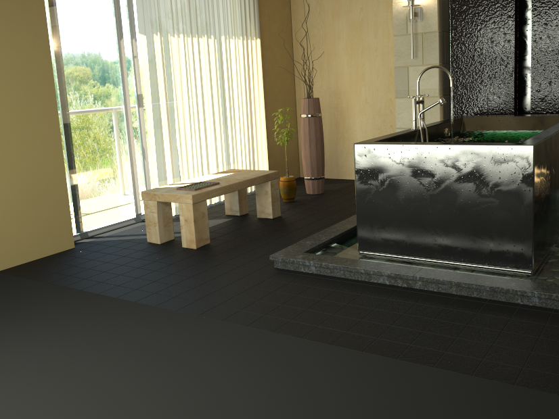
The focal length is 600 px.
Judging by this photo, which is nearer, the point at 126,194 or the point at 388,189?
the point at 388,189

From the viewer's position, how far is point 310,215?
204 inches

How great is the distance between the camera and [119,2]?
16.4 ft

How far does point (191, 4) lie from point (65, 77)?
57.3 inches

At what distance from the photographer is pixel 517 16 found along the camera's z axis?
5.32 metres

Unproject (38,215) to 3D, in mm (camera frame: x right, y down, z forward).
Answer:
(-1739, 45, 4336)

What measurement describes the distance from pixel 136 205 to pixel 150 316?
7.68 feet

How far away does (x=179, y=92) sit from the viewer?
5.40m

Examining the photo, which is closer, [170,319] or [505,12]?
[170,319]

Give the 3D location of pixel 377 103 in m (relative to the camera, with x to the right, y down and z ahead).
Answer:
(1.07, -1.16, 6.51)

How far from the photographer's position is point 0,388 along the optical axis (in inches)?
97.4

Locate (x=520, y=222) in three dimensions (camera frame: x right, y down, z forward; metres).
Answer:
(1.32, 0.07, 3.29)

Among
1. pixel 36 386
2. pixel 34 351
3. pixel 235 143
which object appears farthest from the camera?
pixel 235 143

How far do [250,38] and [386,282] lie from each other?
3.69 meters

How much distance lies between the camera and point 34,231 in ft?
14.2

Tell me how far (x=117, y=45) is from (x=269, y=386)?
363cm

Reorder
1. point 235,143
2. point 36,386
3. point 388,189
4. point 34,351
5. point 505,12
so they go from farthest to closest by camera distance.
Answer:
1. point 235,143
2. point 505,12
3. point 388,189
4. point 34,351
5. point 36,386

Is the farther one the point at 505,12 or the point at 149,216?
the point at 505,12

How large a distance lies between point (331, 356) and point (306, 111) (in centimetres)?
375

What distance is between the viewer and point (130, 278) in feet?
12.5

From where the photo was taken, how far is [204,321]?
304 centimetres

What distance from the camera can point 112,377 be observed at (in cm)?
251

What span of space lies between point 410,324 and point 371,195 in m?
1.11
